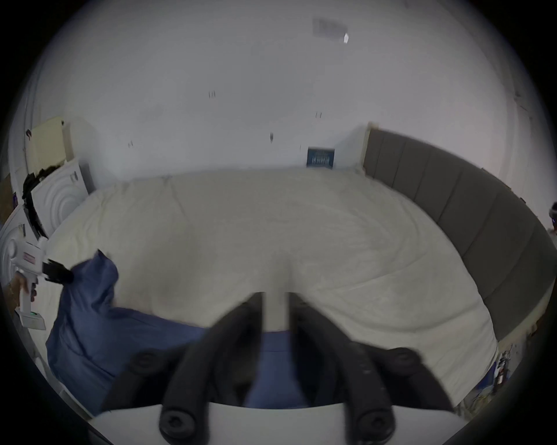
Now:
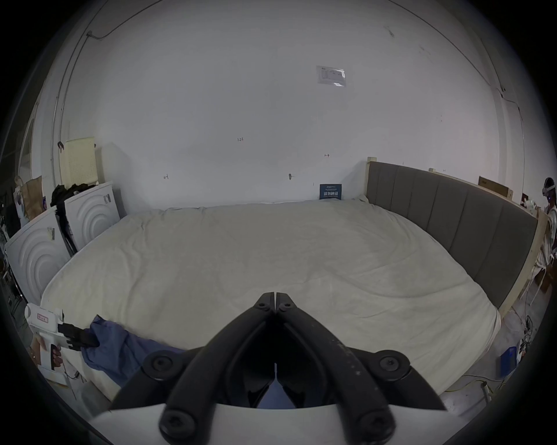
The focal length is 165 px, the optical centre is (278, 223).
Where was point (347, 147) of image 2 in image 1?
[345, 108]
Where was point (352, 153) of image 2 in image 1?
[350, 115]
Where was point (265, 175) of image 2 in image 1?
[241, 135]
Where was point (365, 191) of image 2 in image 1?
[362, 161]
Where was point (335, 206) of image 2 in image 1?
[325, 176]
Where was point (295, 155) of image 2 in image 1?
[279, 112]
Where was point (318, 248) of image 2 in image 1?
[296, 238]
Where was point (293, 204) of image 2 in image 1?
[273, 171]
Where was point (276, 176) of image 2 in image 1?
[254, 136]
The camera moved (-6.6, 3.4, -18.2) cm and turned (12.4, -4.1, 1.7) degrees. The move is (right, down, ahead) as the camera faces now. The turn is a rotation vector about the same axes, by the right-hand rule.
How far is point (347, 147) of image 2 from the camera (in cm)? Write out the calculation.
Same point in image 1: (345, 108)
Lens distortion: too large to triangulate
Depth ≈ 106.7 cm
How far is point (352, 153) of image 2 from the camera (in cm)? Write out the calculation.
Same point in image 1: (350, 115)
Lens distortion: too large to triangulate
Depth ≈ 108.4 cm
